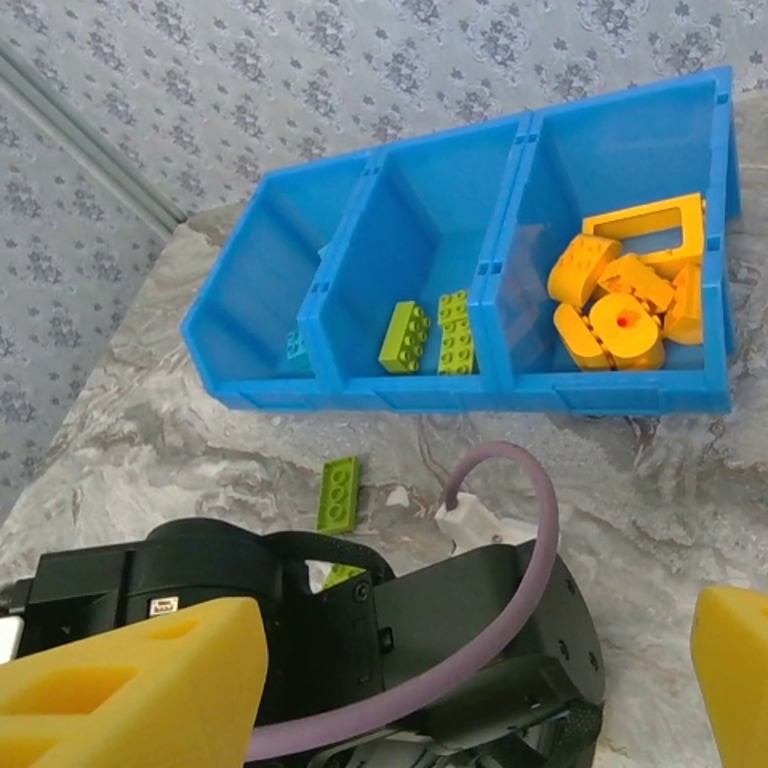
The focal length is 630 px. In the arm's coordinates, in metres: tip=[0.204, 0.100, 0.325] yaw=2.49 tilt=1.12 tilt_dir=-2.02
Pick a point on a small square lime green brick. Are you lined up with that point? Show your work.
Small square lime green brick: pixel (338, 492)
Where the gripper would land if it went straight down: below the picture
Error right in the picture ≈ -0.252 m
Error up in the picture ≈ 0.213 m
Picture right, in the arm's axes = (cos(yaw), sin(yaw)) = (cos(2.49), sin(2.49)) = (-0.795, 0.606)
Picture up, in the arm's axes = (-sin(yaw), cos(yaw)) = (-0.606, -0.795)
Move = error right × picture right + error up × picture up = -0.252 × (-0.795, 0.606) + 0.213 × (-0.606, -0.795) = (0.071, -0.322) m
New position = tip + move = (0.204, 0.100) + (0.071, -0.322) = (0.275, -0.222) m
Distance to move = √(0.071² + (-0.322)²) = 0.330 m
Lined up (within 0.02 m)? 0.330 ≥ 0.02, so no
